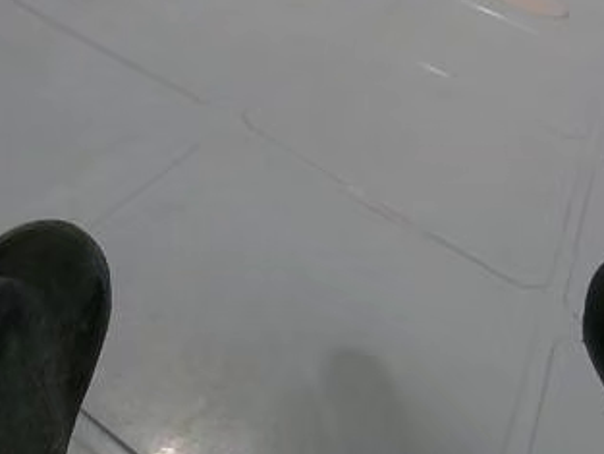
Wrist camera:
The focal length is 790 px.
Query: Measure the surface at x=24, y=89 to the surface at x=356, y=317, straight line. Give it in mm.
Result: 119mm
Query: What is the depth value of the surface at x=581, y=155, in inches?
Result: 10.9in
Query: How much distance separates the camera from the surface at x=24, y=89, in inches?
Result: 8.8in
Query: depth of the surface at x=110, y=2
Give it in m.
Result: 0.291m
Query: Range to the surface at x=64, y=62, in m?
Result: 0.243m
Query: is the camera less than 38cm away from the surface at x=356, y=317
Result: yes
